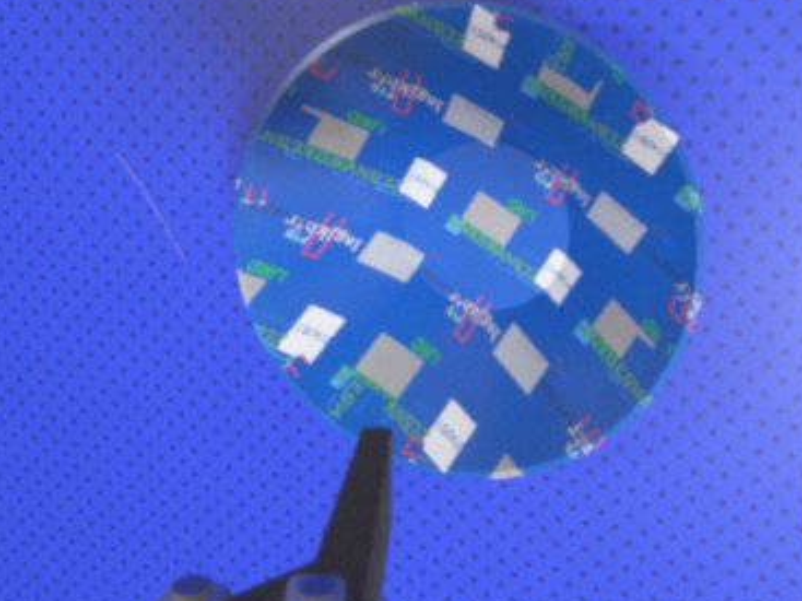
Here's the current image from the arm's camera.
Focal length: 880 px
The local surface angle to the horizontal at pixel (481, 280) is 0 degrees.
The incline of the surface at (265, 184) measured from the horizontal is 47 degrees.
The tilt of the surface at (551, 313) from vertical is 47 degrees.
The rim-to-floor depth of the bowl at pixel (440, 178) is 4.5 centimetres.
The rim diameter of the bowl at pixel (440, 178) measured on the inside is 15.7 centimetres.
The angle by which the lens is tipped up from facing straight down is 24 degrees.
